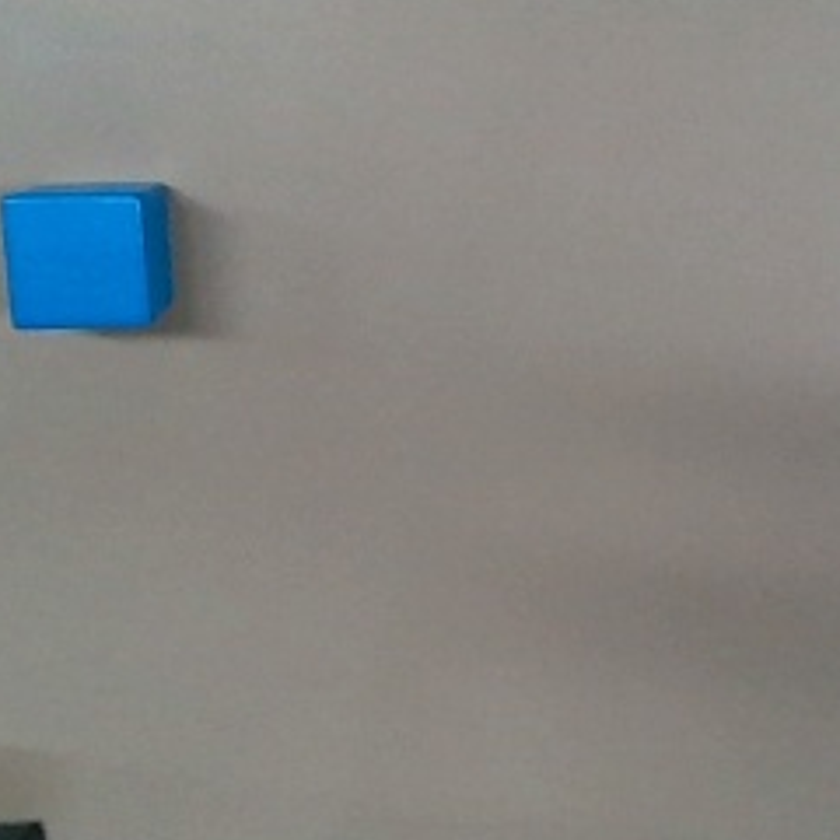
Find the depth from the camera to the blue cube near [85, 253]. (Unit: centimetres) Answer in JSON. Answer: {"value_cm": 48.4}
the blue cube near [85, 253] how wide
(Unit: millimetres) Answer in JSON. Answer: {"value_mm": 62}
